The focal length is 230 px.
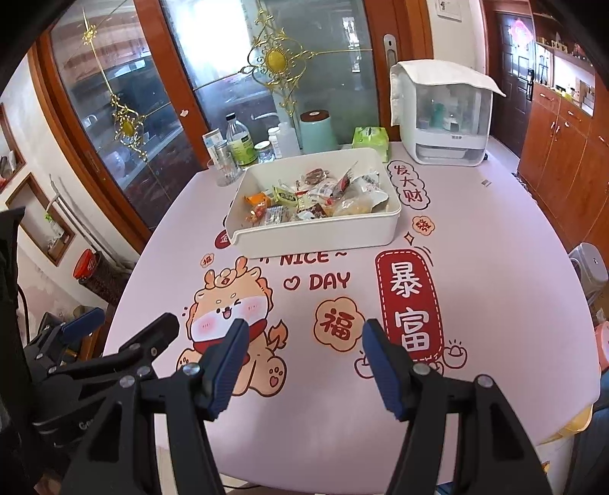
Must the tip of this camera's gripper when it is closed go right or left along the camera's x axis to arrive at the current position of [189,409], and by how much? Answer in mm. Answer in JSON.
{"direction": "left", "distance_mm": 37}

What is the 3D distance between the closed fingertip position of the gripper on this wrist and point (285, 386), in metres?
0.216

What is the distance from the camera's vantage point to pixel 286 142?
24.50 inches

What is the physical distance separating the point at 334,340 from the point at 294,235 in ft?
0.594

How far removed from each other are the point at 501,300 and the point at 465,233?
0.515 feet

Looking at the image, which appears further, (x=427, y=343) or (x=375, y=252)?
(x=375, y=252)

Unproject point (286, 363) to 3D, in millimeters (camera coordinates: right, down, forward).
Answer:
(-28, 147, 314)

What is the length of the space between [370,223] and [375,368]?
29.3cm

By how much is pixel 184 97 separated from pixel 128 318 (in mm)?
696

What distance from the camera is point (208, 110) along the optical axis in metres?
0.620

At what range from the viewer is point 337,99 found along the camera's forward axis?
0.599m

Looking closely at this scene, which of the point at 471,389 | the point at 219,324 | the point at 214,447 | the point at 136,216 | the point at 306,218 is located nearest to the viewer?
the point at 471,389

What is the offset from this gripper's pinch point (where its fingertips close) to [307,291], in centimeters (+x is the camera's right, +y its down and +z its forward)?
(0.2, 1.3, 25.3)

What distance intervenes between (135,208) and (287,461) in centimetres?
134.3

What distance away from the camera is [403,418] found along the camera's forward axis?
0.204 feet

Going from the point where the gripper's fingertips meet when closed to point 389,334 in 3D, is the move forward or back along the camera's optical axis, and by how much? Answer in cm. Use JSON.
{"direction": "forward", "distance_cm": 18.1}

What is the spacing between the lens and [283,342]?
335 mm

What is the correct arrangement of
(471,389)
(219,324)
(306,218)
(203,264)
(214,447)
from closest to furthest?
1. (471,389)
2. (214,447)
3. (219,324)
4. (306,218)
5. (203,264)

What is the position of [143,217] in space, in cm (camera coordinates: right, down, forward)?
(-92.5, -25.4, 107.7)

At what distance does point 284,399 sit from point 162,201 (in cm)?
111.2

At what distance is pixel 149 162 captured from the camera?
80.3cm

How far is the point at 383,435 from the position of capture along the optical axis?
225mm

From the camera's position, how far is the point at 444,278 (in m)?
0.342

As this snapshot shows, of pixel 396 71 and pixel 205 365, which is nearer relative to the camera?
pixel 205 365

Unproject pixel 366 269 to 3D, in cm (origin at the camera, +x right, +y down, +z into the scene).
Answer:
(10.3, 1.2, 38.6)

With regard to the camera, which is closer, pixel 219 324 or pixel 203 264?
pixel 219 324

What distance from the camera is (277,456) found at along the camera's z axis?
0.229 meters
